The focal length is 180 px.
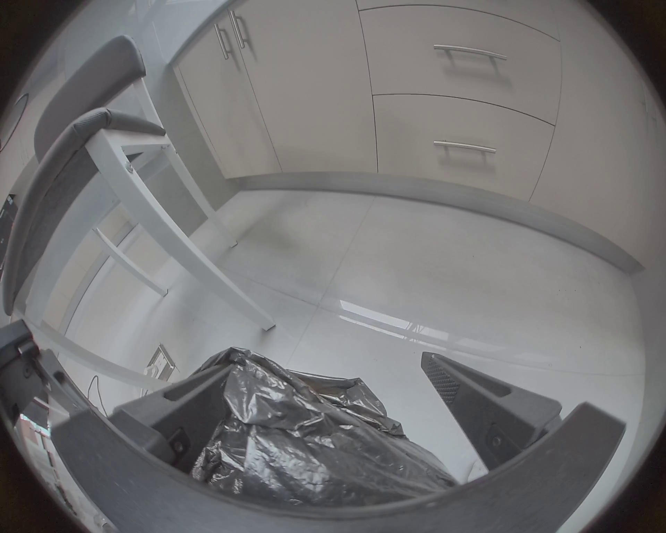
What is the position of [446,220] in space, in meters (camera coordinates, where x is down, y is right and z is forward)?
(-0.144, 0.352, 0.488)

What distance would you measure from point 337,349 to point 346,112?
58.0cm

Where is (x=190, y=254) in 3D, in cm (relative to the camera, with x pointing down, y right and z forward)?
(-1.5, -18.2, 19.3)

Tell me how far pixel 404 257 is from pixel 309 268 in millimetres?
246

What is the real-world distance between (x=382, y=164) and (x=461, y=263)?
35.2cm

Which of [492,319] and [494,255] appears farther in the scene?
[494,255]

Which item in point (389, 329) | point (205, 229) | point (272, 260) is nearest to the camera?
point (389, 329)

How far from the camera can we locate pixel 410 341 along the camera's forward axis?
0.308 m

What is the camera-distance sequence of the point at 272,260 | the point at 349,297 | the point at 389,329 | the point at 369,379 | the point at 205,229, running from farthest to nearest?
the point at 205,229
the point at 272,260
the point at 349,297
the point at 389,329
the point at 369,379

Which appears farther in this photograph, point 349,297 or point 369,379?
point 349,297

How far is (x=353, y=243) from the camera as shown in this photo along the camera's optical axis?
0.498 meters

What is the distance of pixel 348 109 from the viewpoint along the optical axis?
382mm

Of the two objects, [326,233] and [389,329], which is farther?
[326,233]

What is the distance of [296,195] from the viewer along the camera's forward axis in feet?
2.437

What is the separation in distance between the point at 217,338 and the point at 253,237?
364 millimetres

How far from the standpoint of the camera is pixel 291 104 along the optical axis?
0.417 meters

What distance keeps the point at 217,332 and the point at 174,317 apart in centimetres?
21.9

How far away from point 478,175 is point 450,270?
27.2cm

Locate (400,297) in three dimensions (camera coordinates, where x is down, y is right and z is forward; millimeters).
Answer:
(66, 147, 369)

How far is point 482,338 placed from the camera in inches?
10.76

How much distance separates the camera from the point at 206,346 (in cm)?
37.1

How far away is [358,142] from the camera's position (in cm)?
45.2

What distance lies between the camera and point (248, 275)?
496mm
